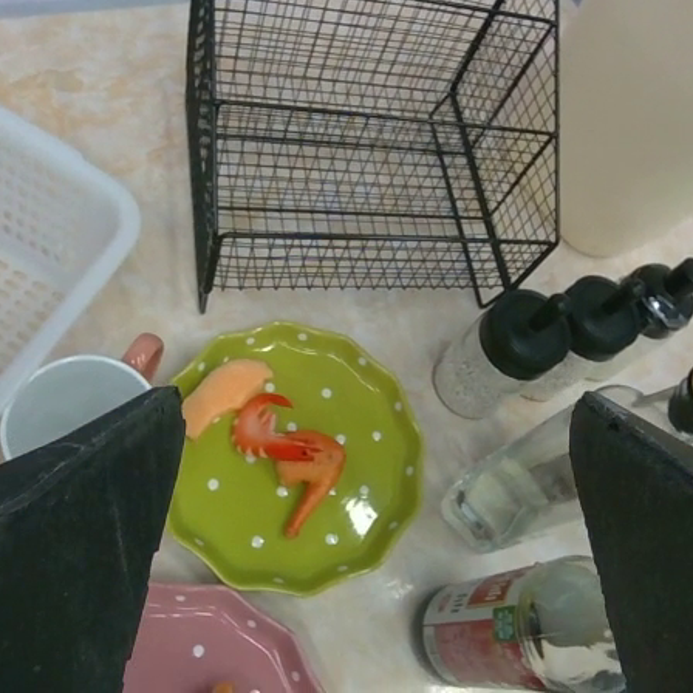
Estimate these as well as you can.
If the photo were flipped horizontally, which side would the mug be on, left or right? right
Which way does the mug slide in the picture if it's pulled toward the bottle near <511, 345>, left or right? right
